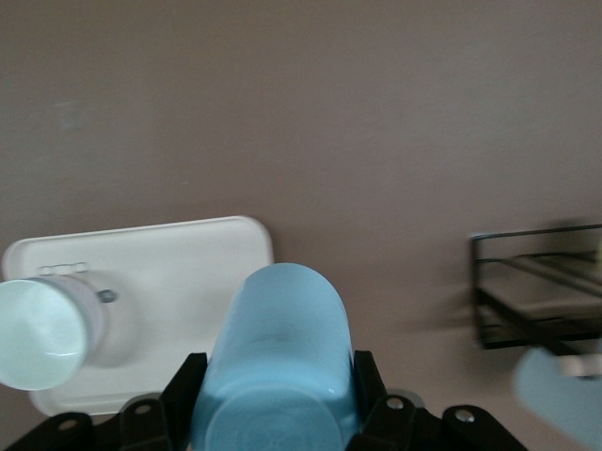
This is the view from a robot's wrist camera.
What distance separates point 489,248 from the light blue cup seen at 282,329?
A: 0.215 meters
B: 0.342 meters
B

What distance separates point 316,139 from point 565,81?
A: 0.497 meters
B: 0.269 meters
B

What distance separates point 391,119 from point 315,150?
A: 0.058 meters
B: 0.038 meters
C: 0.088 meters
C

